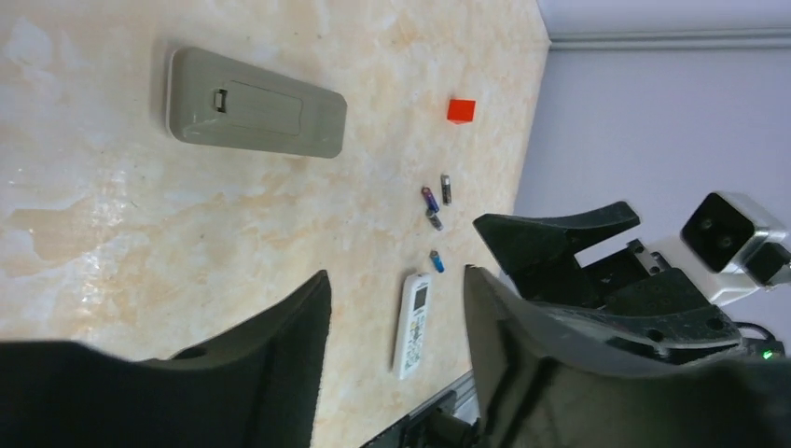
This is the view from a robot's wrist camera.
Hey, is the red block @ (463, 106) within 870 mm of your fingertips right now? Answer: Yep.
Would lining up on the white remote @ (416, 294) mean heading right? Answer: Yep.
Is the gripper going to be short of the white remote @ (416, 294) even after moving 80 mm in the direction it points? Answer: Yep.
